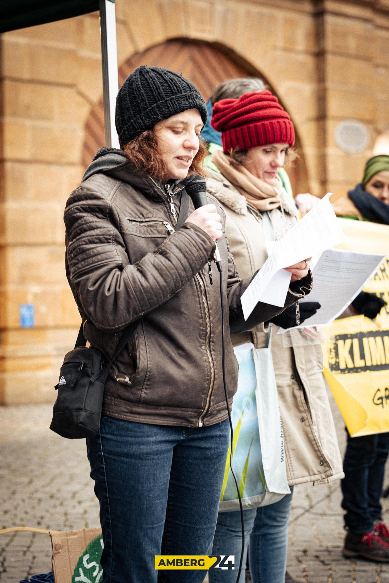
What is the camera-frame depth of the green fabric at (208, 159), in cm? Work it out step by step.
Edge pixels: (214, 142), (211, 169)
True span across the view ≈ 13.2 cm
Span in pixels = √((214 − 211)² + (169 − 142)²) = 27 px
Focal length ≈ 630 px
Depth = focal length × true span / span in pixels = 630 × 13.2 / 27 = 308.0 cm
